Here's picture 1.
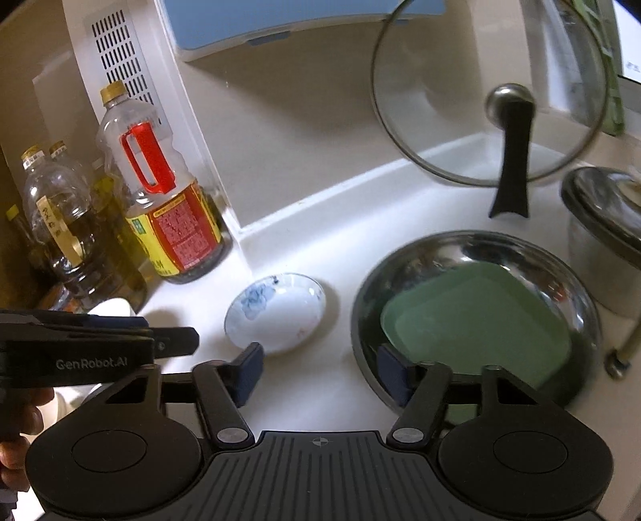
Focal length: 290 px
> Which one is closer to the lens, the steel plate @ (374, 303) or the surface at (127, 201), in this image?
Closer: the steel plate @ (374, 303)
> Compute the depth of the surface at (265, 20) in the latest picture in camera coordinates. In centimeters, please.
Maybe 17.3 cm.
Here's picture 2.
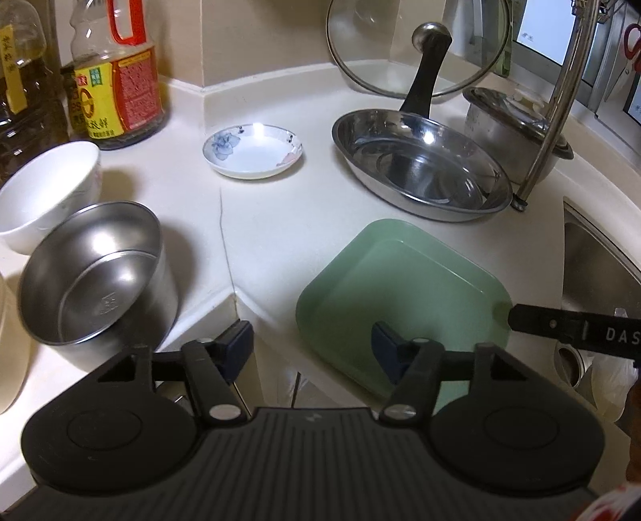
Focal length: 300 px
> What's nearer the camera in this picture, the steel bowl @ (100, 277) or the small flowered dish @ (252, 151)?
The steel bowl is closer to the camera.
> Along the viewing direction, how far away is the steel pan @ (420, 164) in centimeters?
Around 31.3 cm.
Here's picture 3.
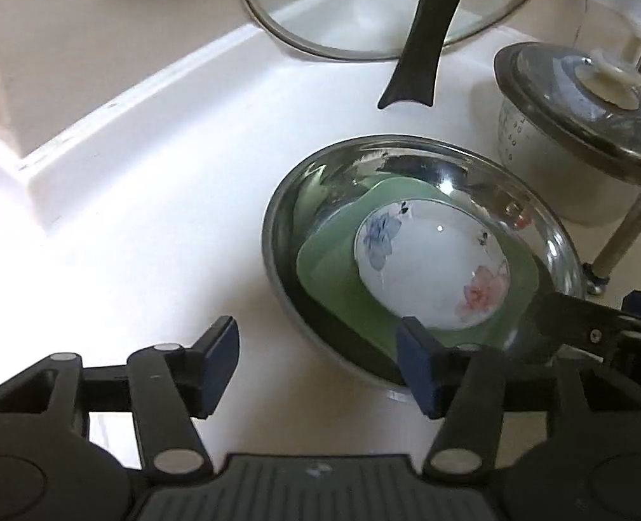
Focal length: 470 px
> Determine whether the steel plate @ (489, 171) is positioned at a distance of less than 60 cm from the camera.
Yes
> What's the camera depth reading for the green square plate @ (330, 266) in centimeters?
29.2 cm from the camera.
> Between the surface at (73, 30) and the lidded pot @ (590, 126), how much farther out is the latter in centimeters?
The lidded pot @ (590, 126) is 5.3 cm farther back.
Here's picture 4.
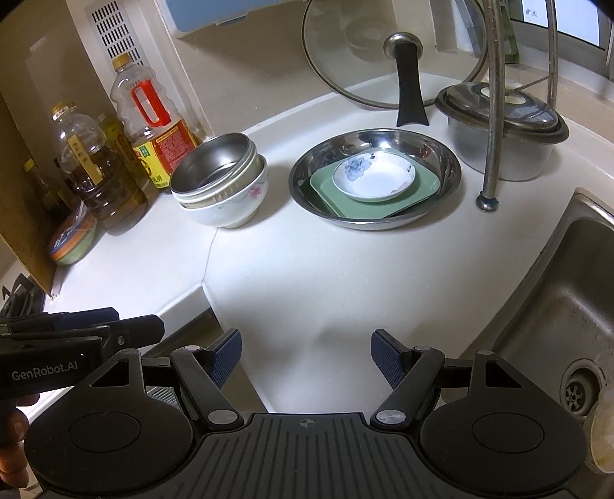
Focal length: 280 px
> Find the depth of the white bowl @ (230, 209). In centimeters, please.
Somewhere near 31.3 cm.
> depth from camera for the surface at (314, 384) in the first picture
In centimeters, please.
It's about 23.1 cm away.
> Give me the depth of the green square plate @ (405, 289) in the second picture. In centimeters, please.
20.8 cm, roughly.
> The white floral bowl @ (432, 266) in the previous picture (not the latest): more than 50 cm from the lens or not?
No
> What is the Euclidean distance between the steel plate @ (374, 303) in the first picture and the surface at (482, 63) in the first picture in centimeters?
About 47.2 cm, straight-line.
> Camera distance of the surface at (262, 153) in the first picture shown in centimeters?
That's 30.9 cm.
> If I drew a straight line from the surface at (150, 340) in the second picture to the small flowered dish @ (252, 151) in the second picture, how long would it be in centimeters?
~23.4 cm
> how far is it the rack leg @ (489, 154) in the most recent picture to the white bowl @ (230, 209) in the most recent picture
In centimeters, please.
Estimated: 29.1 cm.
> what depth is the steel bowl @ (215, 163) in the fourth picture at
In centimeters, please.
It's about 36.0 cm away.
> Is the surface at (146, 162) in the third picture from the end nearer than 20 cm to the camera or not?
No
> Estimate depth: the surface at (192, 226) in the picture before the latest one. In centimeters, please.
It's 31.7 cm away.
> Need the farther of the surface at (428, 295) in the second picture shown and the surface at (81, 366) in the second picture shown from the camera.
The more distant is the surface at (428, 295) in the second picture shown.
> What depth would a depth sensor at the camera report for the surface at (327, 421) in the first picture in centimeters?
It's roughly 20.3 cm from the lens.
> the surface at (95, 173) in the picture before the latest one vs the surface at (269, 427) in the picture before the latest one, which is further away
Probably the surface at (95, 173) in the picture before the latest one.
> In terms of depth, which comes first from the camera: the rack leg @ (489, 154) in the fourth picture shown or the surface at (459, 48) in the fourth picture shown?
The rack leg @ (489, 154) in the fourth picture shown sits closer.
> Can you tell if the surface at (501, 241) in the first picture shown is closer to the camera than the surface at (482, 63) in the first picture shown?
Yes
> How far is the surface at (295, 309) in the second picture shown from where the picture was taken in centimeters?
Looks like 19.0 cm.
